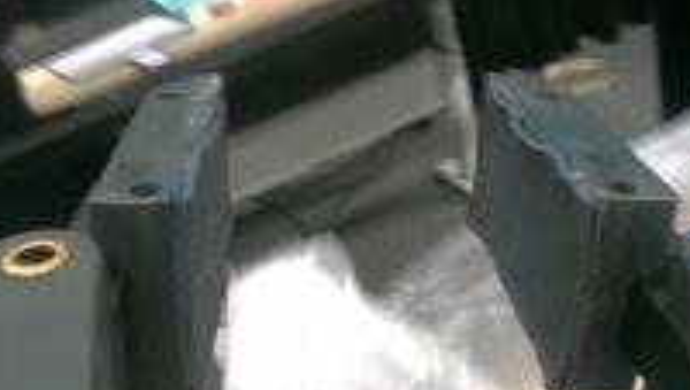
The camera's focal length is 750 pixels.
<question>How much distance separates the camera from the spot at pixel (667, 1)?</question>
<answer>1.32 meters</answer>
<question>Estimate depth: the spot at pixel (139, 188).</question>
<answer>0.08 meters</answer>
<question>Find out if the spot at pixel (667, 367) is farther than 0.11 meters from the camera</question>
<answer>no</answer>
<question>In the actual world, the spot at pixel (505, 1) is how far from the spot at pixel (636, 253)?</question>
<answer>2.23 meters</answer>
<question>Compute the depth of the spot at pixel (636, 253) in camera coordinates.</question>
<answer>0.08 meters</answer>
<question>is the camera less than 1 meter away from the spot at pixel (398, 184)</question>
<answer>no</answer>
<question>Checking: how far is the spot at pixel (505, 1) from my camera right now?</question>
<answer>2.20 meters</answer>
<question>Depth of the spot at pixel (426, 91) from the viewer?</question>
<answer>1.81 meters</answer>
